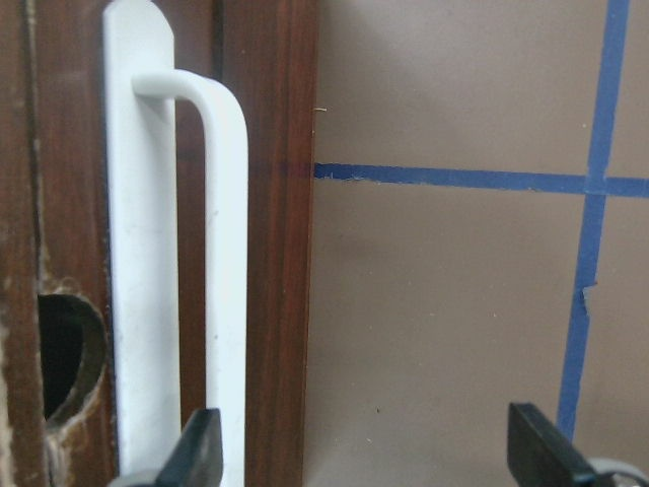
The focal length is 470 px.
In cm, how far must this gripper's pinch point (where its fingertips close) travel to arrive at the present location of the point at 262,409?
10.4

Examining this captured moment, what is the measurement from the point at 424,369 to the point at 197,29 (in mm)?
223

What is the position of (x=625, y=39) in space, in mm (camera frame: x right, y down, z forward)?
(147, -100, 231)

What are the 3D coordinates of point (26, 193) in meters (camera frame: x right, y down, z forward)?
(-0.073, -0.011, 0.112)

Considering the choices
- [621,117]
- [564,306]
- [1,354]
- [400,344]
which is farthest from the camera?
[400,344]

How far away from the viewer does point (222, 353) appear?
0.14 meters

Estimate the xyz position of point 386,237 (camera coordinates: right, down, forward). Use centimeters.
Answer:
(3.4, -0.2, 28.5)

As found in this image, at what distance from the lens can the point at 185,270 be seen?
171 millimetres

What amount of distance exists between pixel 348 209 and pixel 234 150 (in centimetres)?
16.2

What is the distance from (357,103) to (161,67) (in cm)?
15.4

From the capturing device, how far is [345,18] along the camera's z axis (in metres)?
0.28

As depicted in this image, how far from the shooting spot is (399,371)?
293mm

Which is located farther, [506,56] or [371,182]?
[371,182]

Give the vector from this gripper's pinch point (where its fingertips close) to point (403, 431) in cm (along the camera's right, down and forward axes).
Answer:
(3.5, 6.1, 13.8)

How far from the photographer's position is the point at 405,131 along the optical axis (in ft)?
0.90

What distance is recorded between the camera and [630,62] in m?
0.23

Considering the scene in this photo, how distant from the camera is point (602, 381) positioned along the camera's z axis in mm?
255

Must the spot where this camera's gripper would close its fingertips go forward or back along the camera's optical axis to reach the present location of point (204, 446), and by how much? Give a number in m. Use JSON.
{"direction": "back", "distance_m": 0.035}

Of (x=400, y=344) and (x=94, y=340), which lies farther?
(x=400, y=344)

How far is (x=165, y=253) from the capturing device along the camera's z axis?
15.4cm

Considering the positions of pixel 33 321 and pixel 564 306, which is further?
pixel 564 306

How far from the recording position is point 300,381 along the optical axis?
0.987 feet

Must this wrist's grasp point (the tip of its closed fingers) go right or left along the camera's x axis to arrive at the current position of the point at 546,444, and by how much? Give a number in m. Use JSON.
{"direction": "right", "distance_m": 0.044}

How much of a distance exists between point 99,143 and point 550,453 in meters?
0.14

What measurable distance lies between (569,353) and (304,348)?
155 mm

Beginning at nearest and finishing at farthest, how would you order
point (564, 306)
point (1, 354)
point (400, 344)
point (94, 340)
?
point (1, 354) < point (94, 340) < point (564, 306) < point (400, 344)

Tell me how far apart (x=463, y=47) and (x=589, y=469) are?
218mm
